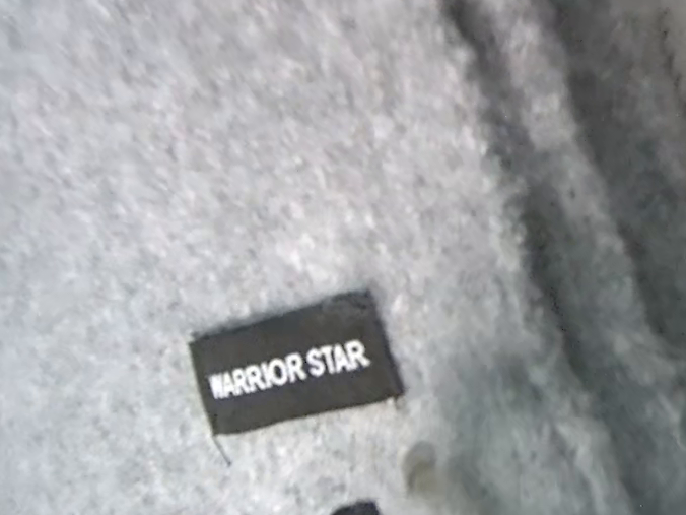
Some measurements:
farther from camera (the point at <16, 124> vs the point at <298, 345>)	The point at <16, 124>
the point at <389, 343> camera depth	11 centimeters
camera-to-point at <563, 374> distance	9 centimeters
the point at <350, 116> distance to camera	10 centimeters
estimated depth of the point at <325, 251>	12 centimeters
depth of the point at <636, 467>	9 centimeters
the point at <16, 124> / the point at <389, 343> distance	10 centimeters
